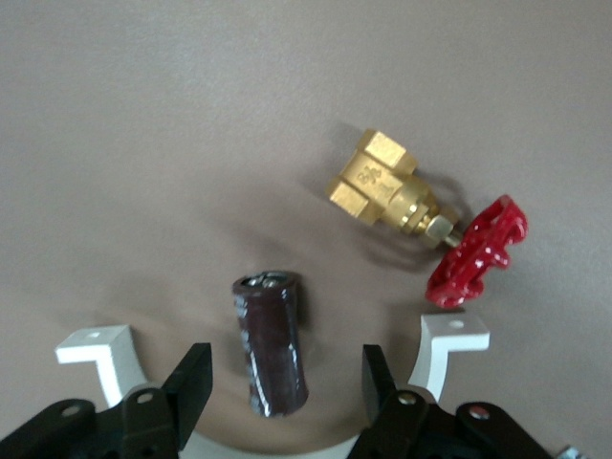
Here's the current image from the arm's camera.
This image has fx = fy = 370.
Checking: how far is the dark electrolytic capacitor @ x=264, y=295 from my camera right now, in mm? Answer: 156 mm
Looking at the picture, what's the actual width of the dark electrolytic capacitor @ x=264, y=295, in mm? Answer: 24 mm
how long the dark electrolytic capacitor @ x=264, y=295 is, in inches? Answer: 2.6 in
